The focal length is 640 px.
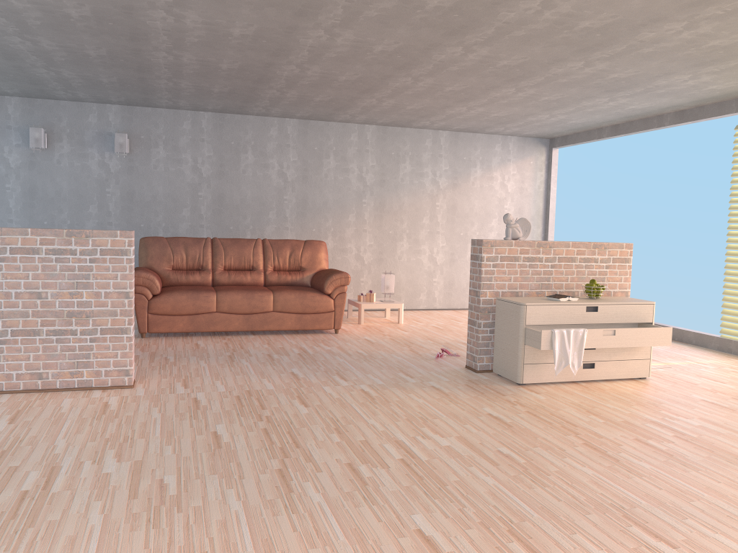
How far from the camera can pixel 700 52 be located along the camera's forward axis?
467cm

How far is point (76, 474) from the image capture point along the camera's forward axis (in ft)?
9.28

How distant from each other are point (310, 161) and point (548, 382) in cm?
460

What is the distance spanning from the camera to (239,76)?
5.86 meters

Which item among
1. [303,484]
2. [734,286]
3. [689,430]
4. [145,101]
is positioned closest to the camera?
[303,484]

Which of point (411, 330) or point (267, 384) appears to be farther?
point (411, 330)

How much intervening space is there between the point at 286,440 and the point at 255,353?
231 centimetres

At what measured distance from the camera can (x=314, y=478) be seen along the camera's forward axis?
113 inches

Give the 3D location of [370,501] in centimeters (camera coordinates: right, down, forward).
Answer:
(1, 93, 264)

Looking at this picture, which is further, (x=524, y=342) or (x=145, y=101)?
(x=145, y=101)

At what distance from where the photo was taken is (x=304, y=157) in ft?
26.9

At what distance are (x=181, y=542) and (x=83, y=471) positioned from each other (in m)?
0.87

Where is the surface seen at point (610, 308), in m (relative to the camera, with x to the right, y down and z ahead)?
(1.83, 0.24, 4.84)

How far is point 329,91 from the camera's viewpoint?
637 centimetres

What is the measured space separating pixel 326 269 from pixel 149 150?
103 inches

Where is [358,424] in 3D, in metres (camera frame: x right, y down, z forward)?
(-0.06, 0.85, 3.66)

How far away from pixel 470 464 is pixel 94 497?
1.67 meters

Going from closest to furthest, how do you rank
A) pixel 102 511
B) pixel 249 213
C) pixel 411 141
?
pixel 102 511 → pixel 249 213 → pixel 411 141

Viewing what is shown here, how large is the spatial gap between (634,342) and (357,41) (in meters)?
2.99

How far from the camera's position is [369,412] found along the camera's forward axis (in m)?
3.90

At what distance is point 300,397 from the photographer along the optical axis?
419 cm

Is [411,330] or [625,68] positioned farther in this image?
[411,330]

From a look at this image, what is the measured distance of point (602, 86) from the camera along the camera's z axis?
581cm
